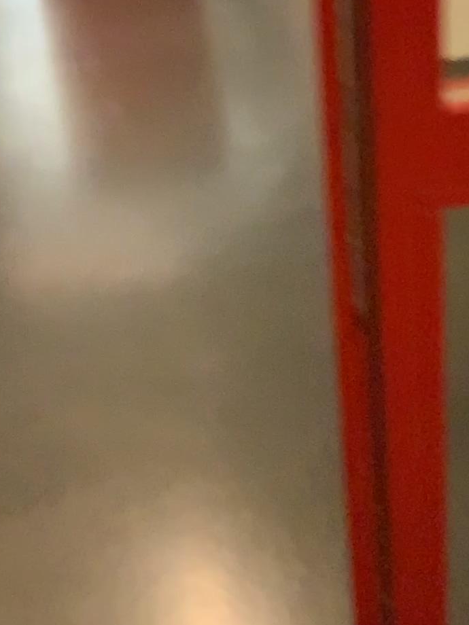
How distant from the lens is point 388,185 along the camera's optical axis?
3.03ft

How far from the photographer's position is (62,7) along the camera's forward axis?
4.50 metres

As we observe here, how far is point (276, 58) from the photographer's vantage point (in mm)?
3861

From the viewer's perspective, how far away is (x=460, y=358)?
2.40 m

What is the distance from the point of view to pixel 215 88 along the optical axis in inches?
145

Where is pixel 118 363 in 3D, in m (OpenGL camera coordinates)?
(-0.26, -0.11, -2.48)

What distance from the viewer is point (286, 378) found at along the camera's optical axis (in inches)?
92.9

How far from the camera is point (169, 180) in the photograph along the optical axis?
3160mm

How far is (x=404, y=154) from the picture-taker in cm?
90

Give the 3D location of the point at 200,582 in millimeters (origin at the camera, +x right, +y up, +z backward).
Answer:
(-58, -455, -1932)

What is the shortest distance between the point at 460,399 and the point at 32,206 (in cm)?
142

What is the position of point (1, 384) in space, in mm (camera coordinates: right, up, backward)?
(-512, -155, -2455)

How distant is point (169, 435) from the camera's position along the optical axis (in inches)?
89.0
